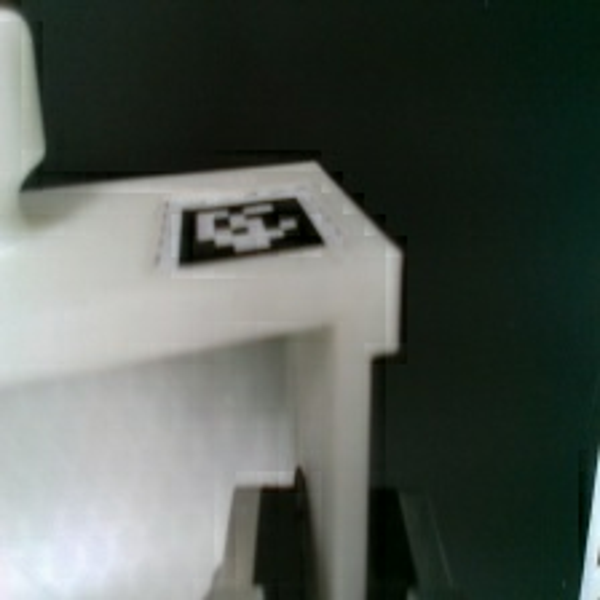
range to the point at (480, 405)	16.3 cm
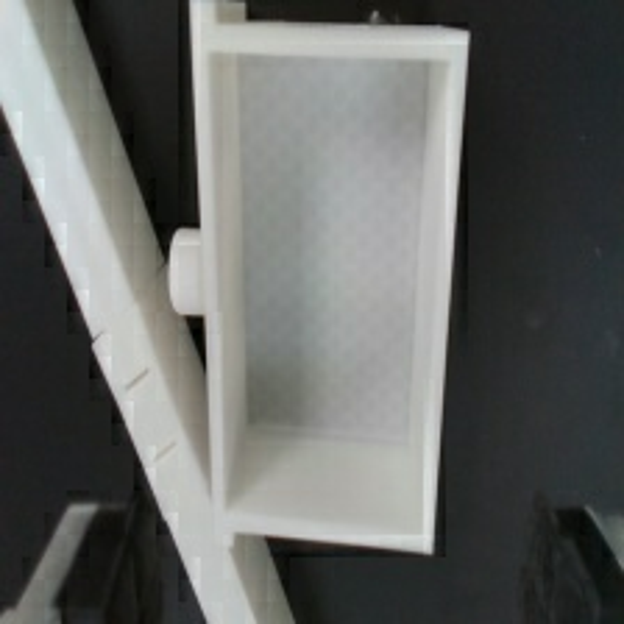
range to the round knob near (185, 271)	16.4 cm
